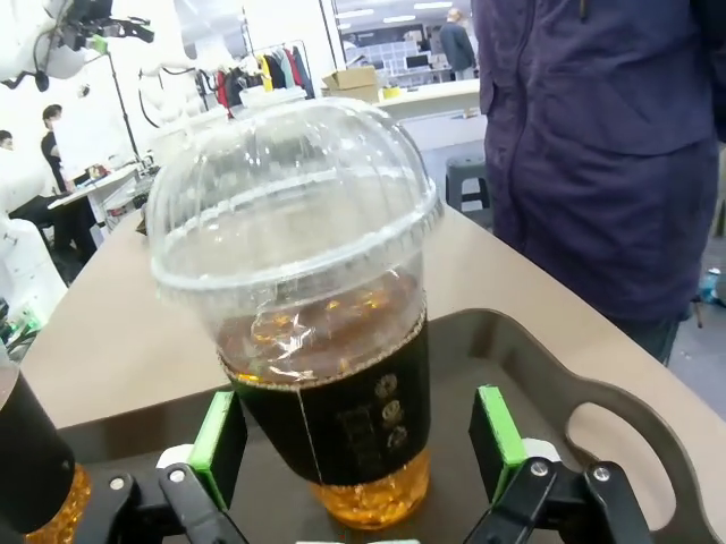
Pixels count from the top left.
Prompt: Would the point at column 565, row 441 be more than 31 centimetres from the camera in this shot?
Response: No.

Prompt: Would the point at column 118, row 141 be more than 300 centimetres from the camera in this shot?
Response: No.

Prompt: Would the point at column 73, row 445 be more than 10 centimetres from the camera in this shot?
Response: Yes.

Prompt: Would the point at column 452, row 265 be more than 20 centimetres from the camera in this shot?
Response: Yes.

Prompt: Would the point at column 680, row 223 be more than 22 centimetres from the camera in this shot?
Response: Yes.

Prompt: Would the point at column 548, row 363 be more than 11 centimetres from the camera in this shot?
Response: Yes.

